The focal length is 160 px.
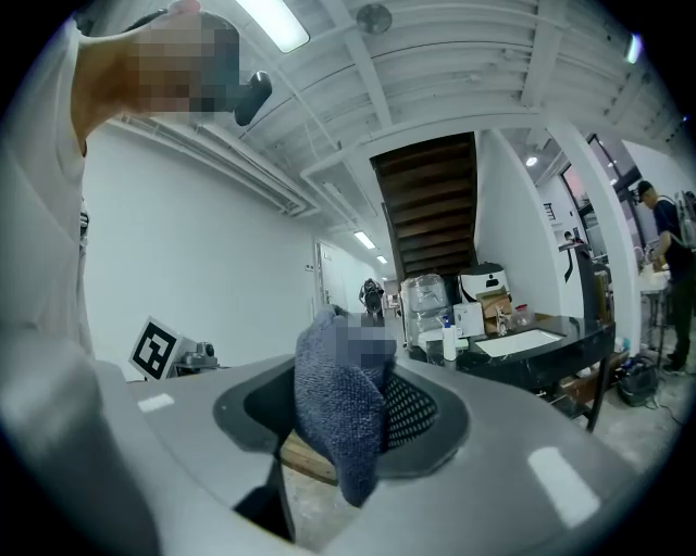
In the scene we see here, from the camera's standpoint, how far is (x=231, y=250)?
1480 mm

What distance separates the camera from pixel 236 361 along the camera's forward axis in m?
1.284

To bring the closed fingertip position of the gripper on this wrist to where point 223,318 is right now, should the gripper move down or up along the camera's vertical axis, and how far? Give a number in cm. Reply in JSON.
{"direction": "down", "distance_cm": 36.8}

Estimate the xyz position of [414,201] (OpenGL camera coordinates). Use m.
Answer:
(0.936, 0.952, -1.979)

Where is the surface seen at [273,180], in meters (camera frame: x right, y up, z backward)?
(-0.818, 1.071, -1.672)

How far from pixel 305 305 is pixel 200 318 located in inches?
54.44

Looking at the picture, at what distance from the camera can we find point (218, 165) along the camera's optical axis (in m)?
1.276

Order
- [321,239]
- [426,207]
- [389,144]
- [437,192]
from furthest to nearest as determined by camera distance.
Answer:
[321,239] > [426,207] > [437,192] > [389,144]

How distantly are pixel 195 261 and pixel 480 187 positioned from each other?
3.351 metres

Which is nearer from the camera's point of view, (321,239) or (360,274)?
(321,239)

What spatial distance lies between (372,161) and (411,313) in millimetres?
1882

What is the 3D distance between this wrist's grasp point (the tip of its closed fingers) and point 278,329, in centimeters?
198.3

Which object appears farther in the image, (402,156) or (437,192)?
(437,192)

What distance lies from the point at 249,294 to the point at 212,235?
2.332ft

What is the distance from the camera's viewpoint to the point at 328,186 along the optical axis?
1885 mm

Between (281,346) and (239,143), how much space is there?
219.4cm

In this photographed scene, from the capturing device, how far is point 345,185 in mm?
2224

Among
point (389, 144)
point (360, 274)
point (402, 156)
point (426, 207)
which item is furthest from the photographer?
point (360, 274)

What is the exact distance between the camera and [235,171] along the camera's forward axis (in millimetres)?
1467

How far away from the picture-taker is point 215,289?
128.0cm

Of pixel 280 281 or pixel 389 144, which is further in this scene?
pixel 280 281

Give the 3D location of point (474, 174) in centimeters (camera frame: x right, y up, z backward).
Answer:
(159.8, 121.4, -151.7)

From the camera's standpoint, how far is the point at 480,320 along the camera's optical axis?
128.6 centimetres

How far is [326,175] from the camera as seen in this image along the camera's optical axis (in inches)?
78.58

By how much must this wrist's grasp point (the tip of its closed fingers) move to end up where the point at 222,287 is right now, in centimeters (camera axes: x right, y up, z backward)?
(-114.0, -8.1, -123.2)

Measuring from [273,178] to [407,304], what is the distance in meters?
2.229

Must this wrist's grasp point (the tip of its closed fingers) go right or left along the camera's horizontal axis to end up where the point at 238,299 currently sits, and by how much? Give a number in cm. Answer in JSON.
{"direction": "left", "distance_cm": 104.8}
